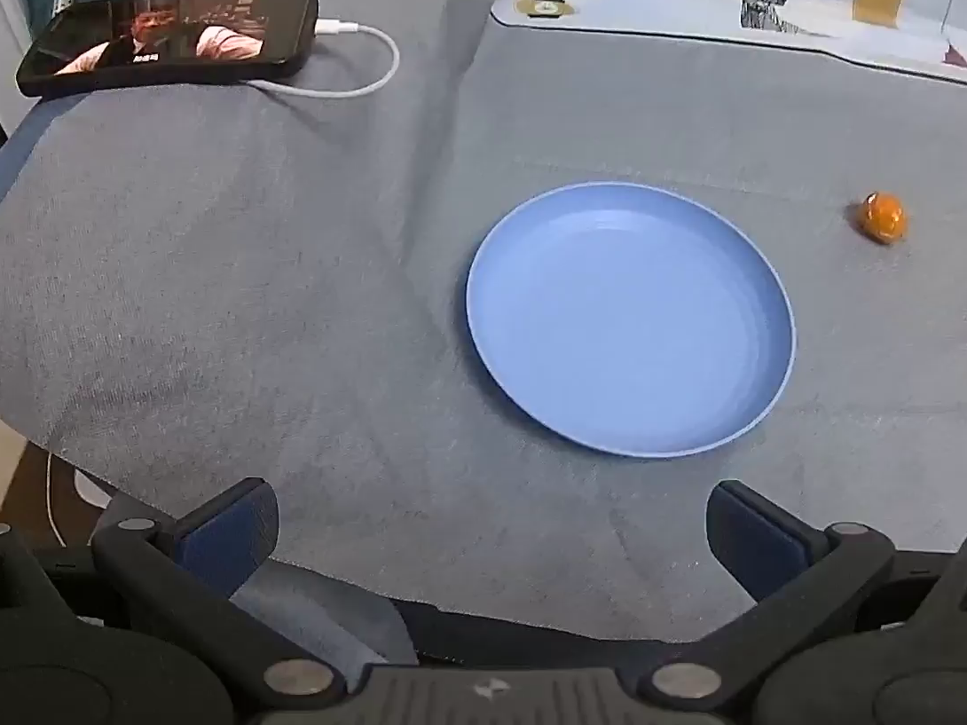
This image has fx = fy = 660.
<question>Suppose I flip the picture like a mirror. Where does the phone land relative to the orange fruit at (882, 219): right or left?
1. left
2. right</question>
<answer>2. right</answer>
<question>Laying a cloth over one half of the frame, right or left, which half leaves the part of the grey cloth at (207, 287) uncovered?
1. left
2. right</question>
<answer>2. right</answer>
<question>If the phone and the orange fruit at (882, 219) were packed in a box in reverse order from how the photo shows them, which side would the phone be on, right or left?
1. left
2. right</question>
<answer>2. right</answer>
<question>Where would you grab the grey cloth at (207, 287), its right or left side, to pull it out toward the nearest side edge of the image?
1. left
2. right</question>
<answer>1. left</answer>
